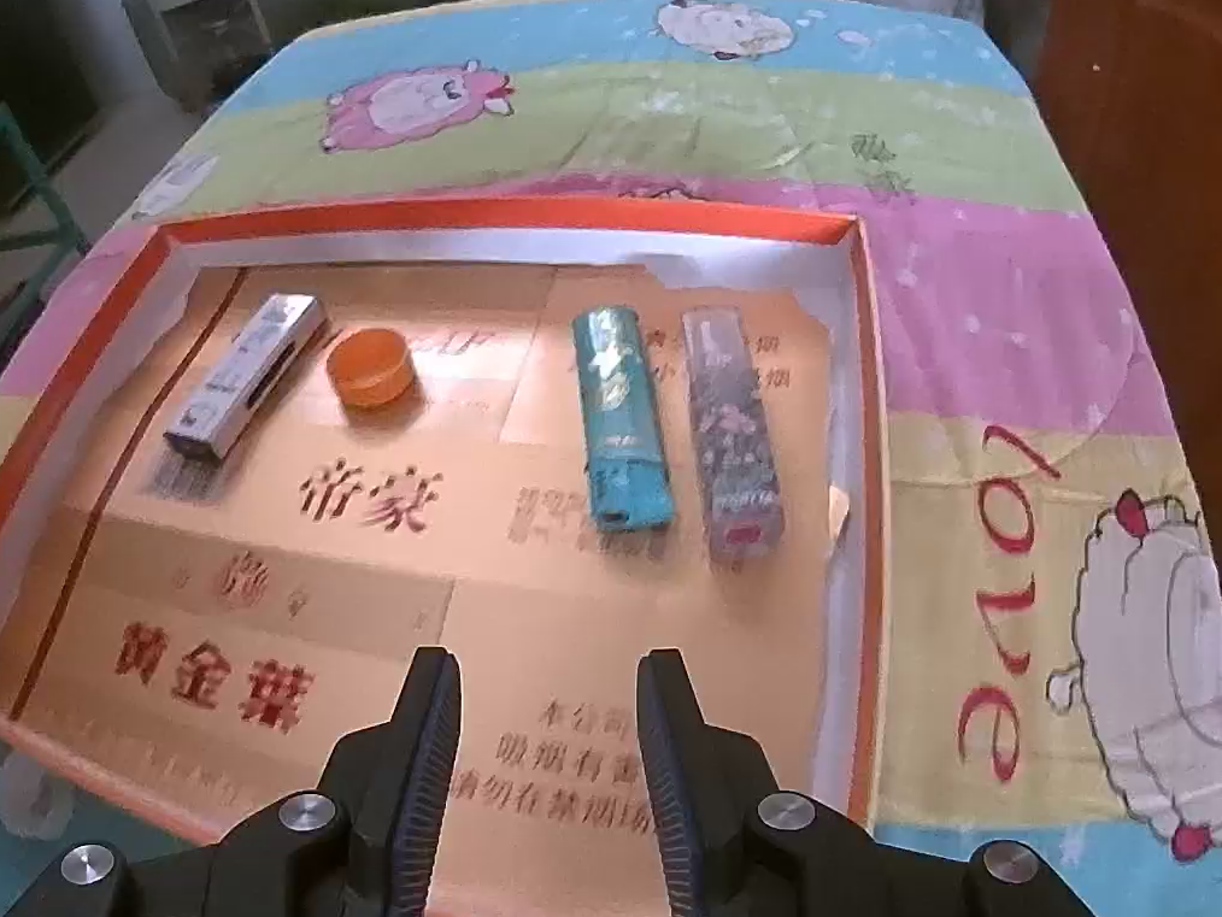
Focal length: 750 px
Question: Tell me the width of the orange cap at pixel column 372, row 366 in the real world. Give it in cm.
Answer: Approximately 2.8 centimeters.

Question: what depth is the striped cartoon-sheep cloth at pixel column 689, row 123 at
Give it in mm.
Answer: Approximately 333 millimeters.

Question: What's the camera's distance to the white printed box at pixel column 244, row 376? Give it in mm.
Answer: Approximately 252 millimeters.

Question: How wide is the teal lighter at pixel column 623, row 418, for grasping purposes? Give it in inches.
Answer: Approximately 0.9 inches.

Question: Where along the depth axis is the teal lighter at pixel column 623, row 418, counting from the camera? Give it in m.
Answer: Approximately 0.216 meters.

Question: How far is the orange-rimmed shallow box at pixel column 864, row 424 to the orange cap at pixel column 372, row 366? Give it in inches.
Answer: Approximately 6.2 inches.

